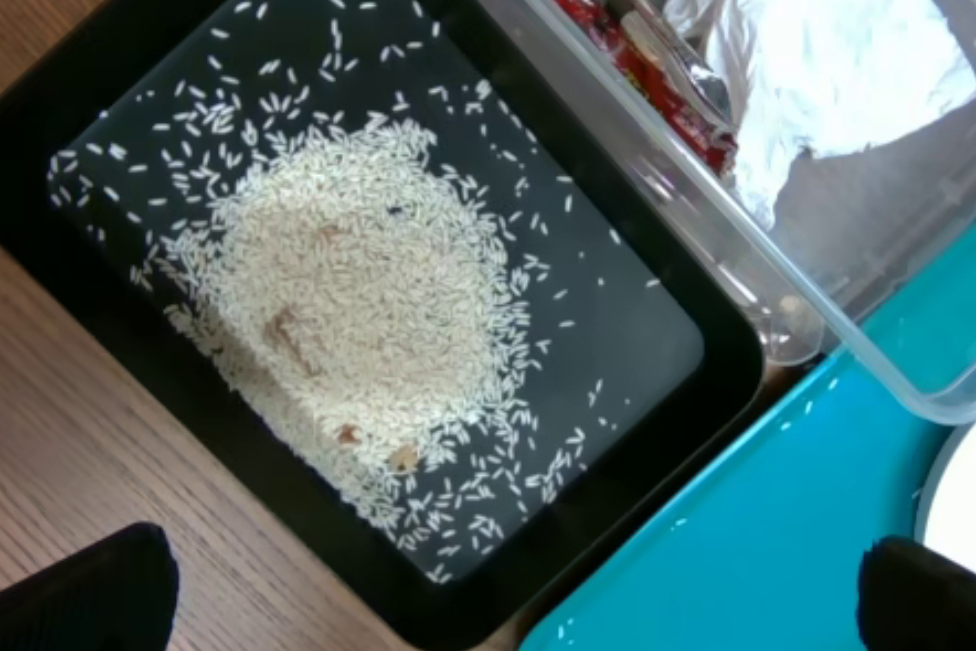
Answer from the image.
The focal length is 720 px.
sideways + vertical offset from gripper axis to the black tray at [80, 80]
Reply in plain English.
Aligning the claw with the black tray at [80, 80] in the gripper's own frame takes 16.7 centimeters left and 3.2 centimeters up.
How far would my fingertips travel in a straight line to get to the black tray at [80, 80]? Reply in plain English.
The separation between the fingertips and the black tray at [80, 80] measures 27.0 centimeters.
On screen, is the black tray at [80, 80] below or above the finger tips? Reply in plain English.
In the 2D image, the black tray at [80, 80] is above the finger tips.
